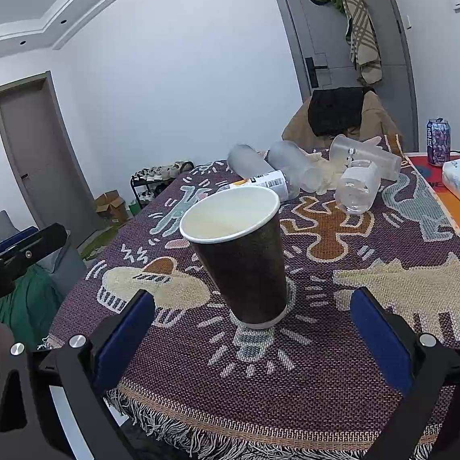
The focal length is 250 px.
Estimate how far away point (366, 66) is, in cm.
130.7
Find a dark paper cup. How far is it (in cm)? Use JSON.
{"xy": [247, 260], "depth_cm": 18.9}
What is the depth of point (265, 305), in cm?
23.0
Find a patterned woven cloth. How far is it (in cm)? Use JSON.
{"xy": [332, 365], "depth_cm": 19.0}
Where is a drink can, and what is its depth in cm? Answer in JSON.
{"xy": [437, 141], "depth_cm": 44.2}
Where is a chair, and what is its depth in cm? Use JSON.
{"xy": [340, 115], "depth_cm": 98.1}
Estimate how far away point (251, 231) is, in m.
0.18
